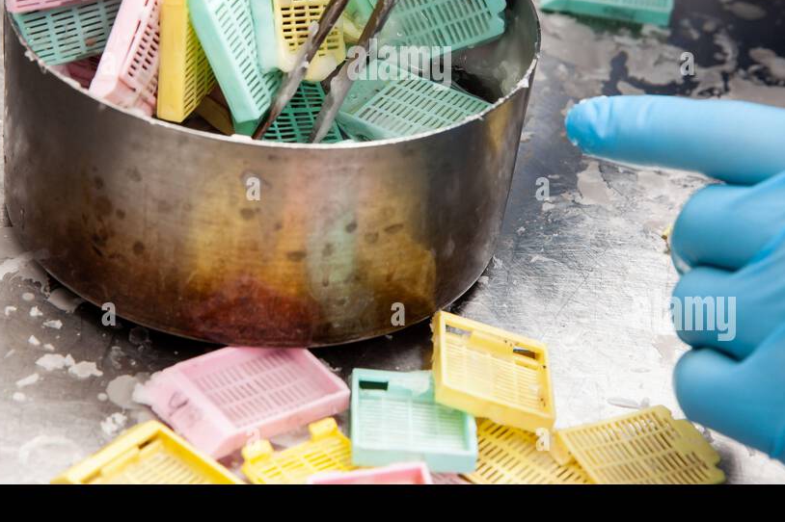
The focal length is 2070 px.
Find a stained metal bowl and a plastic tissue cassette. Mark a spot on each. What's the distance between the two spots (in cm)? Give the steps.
Stained metal bowl: pixel (262, 203), depth ≈ 44.3 cm
Plastic tissue cassette: pixel (244, 395), depth ≈ 45.4 cm
Difference in the image plane ≈ 4.3 cm
Depth difference = 45.4 − 44.3 = 1.1 cm
Total distance = √(difference in the image plane² + depth difference²) = √(4.3² + 1.1²) = 4.4 cm
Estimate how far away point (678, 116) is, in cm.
44.5
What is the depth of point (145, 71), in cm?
46.9
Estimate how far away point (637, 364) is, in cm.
48.6
